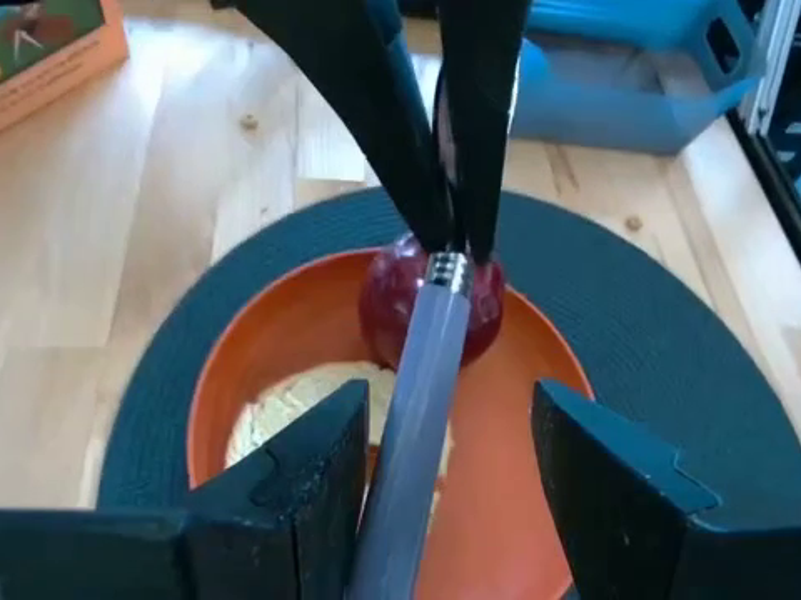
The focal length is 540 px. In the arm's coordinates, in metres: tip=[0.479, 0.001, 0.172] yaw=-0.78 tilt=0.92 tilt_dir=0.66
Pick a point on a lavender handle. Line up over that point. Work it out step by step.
Lavender handle: pixel (391, 535)
Where the gripper would land: (448, 399)
Offset right in the image ≈ -0.012 m
Offset up in the image ≈ -0.026 m
Image right, in the arm's axes = (cos(yaw), sin(yaw)) = (cos(-0.78), sin(-0.78)) = (0.711, -0.703)
Image up, in the arm's axes = (-sin(yaw), cos(yaw)) = (0.703, 0.711)
Move = offset right × image right + offset up × image up = -0.012 × (0.711, -0.703) + (-0.026) × (0.703, 0.711) = (-0.027, -0.010) m
Target = tip + move = (0.479, 0.001) + (-0.027, -0.010) = (0.452, -0.009) m
Distance to move = √((-0.027)² + (-0.010)²) = 0.029 m
Lined up before moving (within 0.02 m)? 0.029 ≥ 0.02, so no
